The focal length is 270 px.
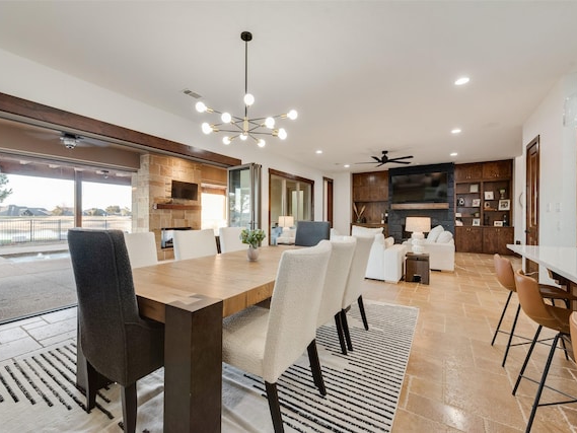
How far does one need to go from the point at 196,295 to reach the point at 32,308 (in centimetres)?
323

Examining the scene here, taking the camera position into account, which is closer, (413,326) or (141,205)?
(413,326)

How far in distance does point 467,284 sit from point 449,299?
1067 mm

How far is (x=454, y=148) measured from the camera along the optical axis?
247 inches

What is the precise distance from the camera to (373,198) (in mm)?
9380

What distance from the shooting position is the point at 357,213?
9.78m

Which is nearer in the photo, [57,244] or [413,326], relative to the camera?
[413,326]

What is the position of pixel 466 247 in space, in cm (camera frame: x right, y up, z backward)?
(519, -92, -799)

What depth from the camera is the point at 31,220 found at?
6.73 metres

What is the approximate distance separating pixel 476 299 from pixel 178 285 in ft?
12.7

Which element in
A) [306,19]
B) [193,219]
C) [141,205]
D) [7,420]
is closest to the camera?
[7,420]

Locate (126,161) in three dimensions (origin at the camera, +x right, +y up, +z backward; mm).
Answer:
(-3632, 1220, -5792)

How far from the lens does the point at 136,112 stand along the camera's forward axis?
11.5 feet

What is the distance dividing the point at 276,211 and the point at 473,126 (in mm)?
4998

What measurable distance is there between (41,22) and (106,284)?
2342 mm

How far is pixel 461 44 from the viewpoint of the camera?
2.37 m

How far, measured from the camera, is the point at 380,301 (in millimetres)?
3518

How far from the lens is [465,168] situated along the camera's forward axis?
8122 mm

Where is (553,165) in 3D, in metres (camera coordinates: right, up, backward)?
(3.14, 0.60, -3.30)

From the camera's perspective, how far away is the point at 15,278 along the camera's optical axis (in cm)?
443

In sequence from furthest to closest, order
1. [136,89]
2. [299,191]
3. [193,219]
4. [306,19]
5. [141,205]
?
[299,191] → [193,219] → [141,205] → [136,89] → [306,19]

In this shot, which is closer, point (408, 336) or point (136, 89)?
point (408, 336)

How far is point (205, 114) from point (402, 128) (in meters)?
3.33
